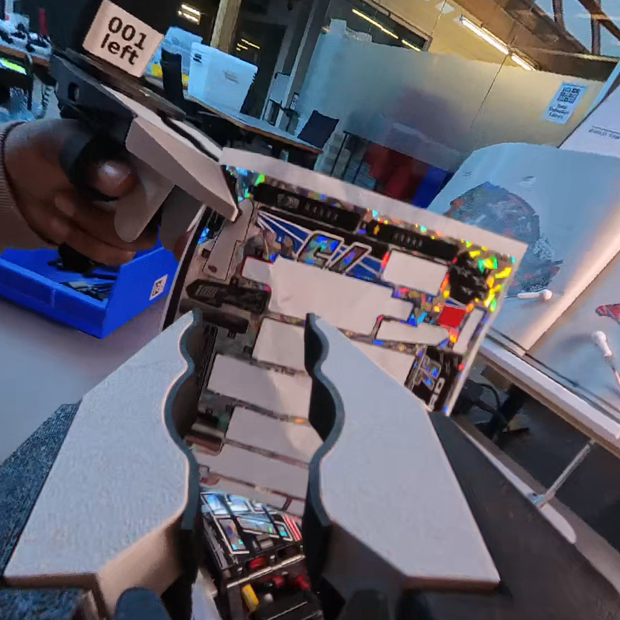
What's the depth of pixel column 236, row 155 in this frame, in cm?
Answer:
20.5 cm
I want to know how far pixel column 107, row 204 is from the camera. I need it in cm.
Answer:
25.3 cm
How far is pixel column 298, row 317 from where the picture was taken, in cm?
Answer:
20.4 cm
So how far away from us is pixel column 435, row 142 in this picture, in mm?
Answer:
4838 mm
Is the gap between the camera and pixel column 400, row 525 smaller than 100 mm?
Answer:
yes
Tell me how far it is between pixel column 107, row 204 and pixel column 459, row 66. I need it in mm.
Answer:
5165 mm
